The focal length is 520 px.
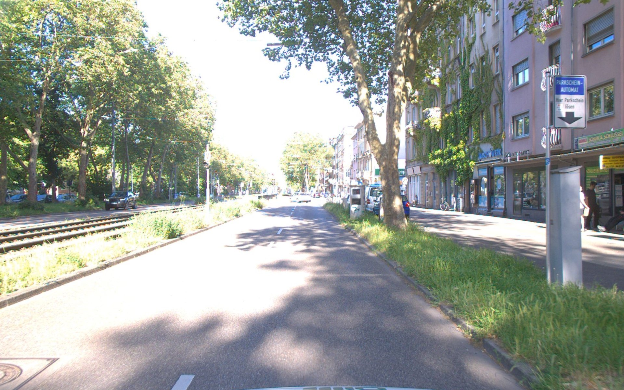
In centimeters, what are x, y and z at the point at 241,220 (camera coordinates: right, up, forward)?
(-415, -149, 2872)

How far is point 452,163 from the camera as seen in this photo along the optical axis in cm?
4288

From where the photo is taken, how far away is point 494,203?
3529 centimetres

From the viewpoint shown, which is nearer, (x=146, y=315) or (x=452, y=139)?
(x=146, y=315)

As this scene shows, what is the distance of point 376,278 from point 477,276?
95.9 inches

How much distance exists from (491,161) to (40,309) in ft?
104

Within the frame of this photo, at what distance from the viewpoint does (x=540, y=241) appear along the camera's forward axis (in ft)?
56.1

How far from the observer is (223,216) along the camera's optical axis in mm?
27910

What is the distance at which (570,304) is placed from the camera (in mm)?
5669

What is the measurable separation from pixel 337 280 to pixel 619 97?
16974mm

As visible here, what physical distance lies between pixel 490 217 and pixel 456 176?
41.3ft

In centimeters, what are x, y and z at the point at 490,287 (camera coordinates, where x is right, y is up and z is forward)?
(237, -125, 714)

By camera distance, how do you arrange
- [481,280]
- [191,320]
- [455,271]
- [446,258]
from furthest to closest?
1. [446,258]
2. [455,271]
3. [481,280]
4. [191,320]

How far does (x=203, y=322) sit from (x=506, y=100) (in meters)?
29.7

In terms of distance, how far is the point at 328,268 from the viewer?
10.8m

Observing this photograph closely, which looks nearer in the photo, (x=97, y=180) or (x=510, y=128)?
(x=510, y=128)

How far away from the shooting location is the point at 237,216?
98.1ft

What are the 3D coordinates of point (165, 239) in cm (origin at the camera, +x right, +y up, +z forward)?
(-434, -129, 1500)

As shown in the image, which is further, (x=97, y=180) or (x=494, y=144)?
(x=97, y=180)

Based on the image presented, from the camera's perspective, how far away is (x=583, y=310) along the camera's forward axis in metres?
5.21

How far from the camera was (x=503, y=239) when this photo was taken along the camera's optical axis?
1834 cm

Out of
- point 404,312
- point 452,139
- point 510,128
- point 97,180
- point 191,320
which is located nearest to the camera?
point 191,320

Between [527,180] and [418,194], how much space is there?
24153 mm
